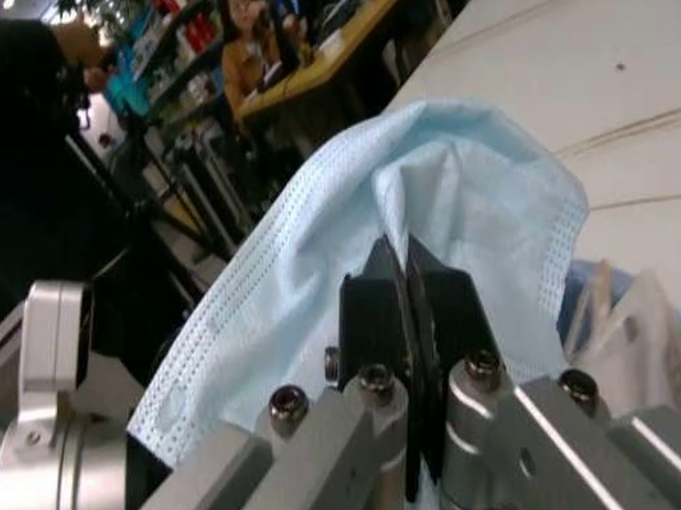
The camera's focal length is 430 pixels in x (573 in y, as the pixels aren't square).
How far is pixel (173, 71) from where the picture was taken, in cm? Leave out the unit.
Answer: 314.1
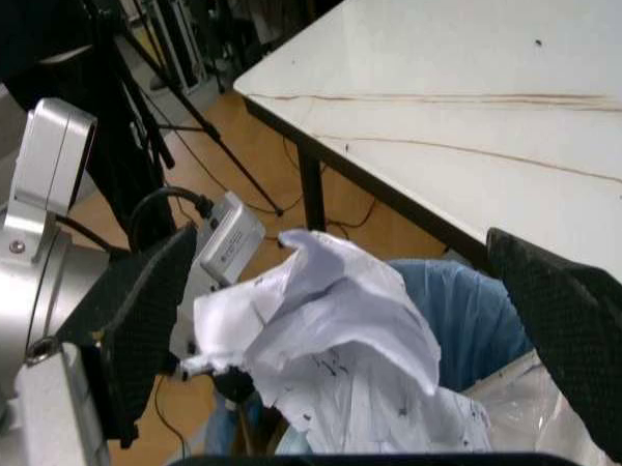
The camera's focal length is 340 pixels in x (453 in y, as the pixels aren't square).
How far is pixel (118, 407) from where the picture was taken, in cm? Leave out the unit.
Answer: 7.2
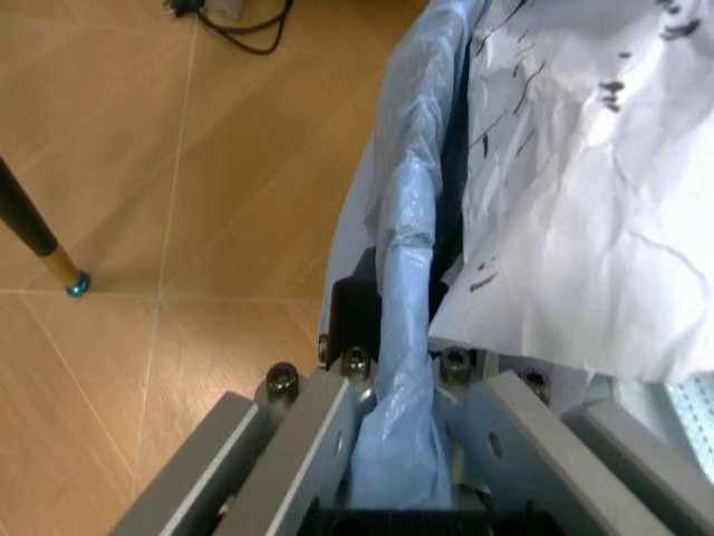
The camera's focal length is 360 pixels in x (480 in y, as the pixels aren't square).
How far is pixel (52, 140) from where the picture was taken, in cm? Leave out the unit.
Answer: 60.2
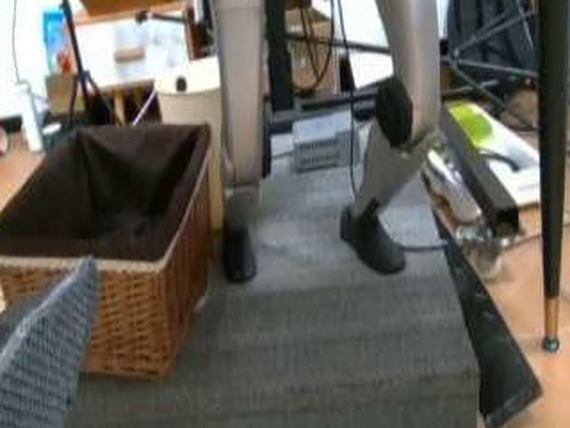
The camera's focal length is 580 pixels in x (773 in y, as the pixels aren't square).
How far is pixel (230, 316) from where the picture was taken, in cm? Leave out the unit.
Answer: 114.3
